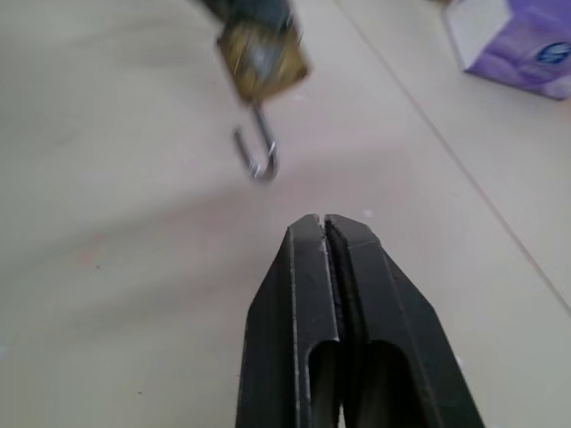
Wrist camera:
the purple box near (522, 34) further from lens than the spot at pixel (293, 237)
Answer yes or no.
yes
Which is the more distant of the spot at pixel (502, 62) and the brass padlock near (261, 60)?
spot at pixel (502, 62)
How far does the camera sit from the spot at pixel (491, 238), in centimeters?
25.8
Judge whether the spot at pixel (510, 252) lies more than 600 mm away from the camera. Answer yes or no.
no
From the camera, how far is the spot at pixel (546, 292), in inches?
9.7
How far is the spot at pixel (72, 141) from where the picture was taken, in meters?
0.196
